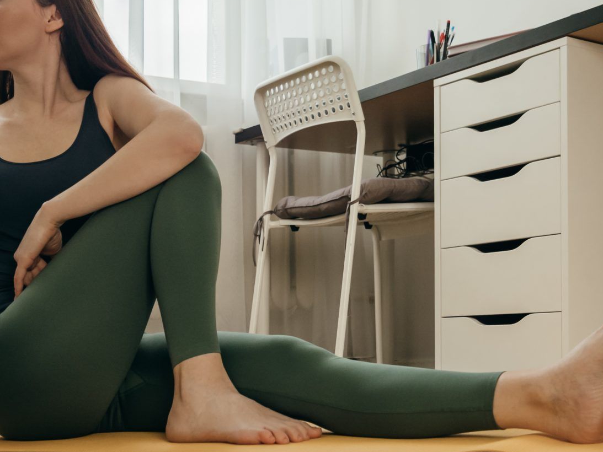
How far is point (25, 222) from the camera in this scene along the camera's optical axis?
53.0 inches

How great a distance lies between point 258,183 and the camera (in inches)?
104

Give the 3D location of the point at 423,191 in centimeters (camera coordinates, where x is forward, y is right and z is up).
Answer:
(221, 31, 9)

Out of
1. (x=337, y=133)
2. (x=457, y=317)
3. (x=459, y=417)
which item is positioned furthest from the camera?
(x=337, y=133)

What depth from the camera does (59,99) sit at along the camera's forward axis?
1.48m

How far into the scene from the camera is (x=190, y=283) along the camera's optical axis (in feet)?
3.95

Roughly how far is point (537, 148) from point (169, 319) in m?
0.92

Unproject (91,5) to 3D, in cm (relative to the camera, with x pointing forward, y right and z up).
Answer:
(153, -37, 39)

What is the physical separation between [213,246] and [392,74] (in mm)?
2035

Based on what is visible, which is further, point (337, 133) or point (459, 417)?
point (337, 133)

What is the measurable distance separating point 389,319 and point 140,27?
46.6 inches

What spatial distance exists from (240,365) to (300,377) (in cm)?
9

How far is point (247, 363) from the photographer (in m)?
1.24

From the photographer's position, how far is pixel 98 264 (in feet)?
3.95

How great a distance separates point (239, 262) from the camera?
2641mm

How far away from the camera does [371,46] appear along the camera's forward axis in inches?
122

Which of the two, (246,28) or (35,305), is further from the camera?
(246,28)

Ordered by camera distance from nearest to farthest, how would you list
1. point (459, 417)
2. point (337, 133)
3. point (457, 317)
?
1. point (459, 417)
2. point (457, 317)
3. point (337, 133)

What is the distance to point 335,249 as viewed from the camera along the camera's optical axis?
9.31 ft

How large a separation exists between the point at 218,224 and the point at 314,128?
4.10 feet

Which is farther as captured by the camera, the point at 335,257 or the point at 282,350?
the point at 335,257

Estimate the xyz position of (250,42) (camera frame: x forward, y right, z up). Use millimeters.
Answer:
(2752, -162, 588)

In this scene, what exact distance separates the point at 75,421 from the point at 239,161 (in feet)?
4.99
